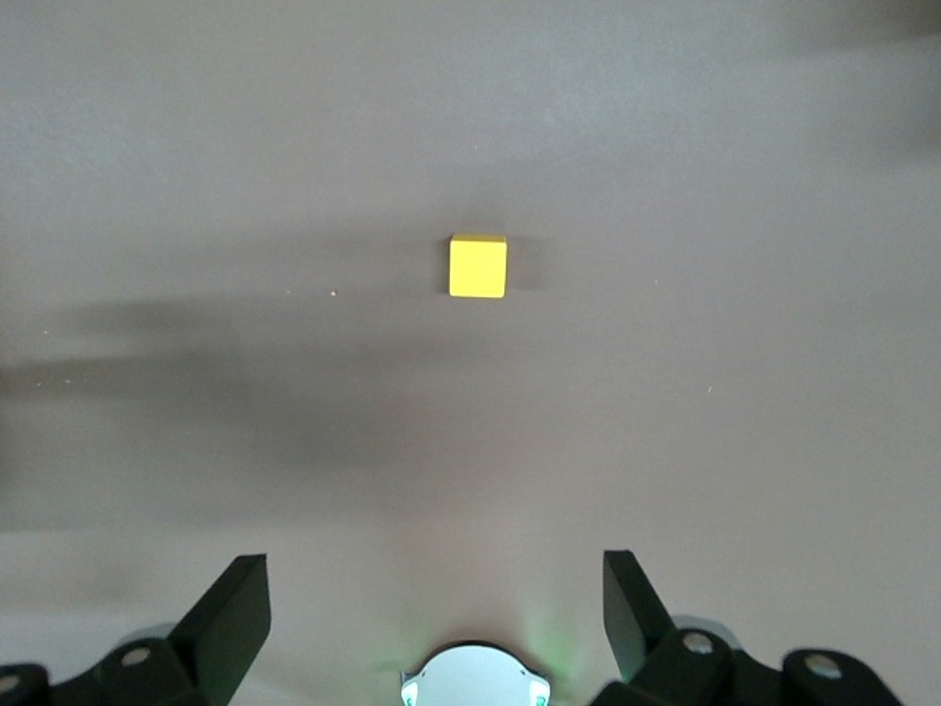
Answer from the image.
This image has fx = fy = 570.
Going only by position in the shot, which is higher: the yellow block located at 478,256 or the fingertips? the yellow block located at 478,256
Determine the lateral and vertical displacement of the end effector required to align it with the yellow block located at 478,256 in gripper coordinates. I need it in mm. 18 right, 106 up
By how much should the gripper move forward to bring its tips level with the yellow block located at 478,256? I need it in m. 0.349
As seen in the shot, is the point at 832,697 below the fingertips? yes
